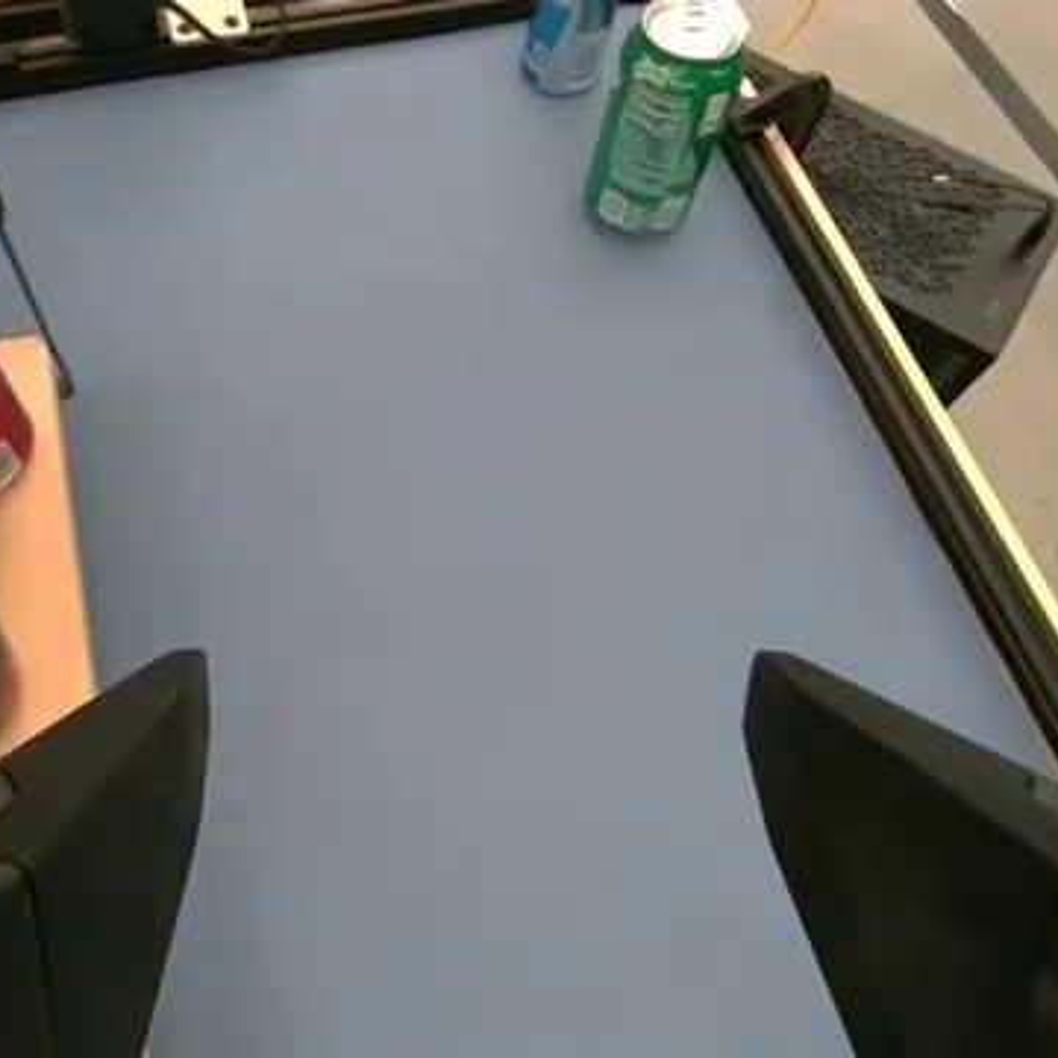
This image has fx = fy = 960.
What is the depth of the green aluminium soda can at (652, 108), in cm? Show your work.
Actual span ~ 6.3 cm
Edges: (608, 97), (722, 127)
Span in the image = sqrt((722 - 608)**2 + (127 - 97)**2) = 118 px
Depth = focal length * actual span / span in the image = 960 * 6.3 / 118 = 51.3 cm
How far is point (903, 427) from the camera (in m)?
0.515
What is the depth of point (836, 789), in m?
0.086
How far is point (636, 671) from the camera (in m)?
0.457
